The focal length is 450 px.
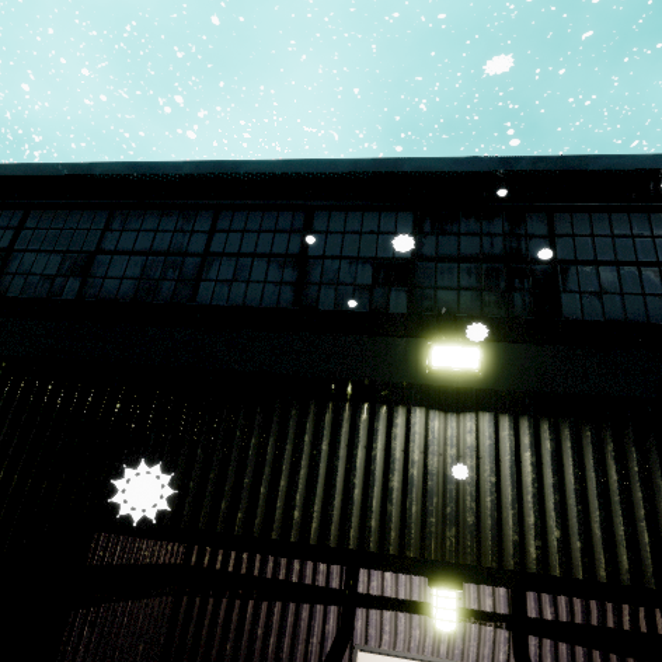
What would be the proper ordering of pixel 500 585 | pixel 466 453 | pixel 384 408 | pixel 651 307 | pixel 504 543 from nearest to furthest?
1. pixel 500 585
2. pixel 504 543
3. pixel 466 453
4. pixel 384 408
5. pixel 651 307

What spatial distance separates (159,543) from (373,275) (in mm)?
3909

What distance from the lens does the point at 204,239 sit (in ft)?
18.1

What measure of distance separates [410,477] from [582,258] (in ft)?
9.71

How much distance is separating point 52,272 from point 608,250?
638cm

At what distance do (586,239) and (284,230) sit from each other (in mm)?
3335

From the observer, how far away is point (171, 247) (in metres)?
5.52

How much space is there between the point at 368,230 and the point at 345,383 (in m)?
1.96

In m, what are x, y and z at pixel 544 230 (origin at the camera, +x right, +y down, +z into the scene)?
(2.33, -1.08, 5.00)

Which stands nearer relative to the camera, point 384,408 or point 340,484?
point 340,484

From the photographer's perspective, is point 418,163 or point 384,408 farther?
point 418,163

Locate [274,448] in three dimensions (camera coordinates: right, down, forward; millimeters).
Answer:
(-524, 1083, 4071)

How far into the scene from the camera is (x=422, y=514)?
12.0ft

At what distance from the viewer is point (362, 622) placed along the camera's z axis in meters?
5.02

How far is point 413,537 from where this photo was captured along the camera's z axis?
3.59 m

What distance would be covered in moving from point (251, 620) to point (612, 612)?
13.4 ft

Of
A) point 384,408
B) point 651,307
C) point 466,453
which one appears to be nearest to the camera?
point 466,453

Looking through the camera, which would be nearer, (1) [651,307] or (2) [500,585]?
(2) [500,585]

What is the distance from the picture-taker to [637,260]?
15.4ft

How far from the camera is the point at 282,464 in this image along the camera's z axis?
13.1 ft

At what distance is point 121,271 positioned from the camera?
545 centimetres

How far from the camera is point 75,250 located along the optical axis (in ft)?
18.7

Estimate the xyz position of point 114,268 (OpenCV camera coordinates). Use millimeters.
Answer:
(-2634, -750, 5483)
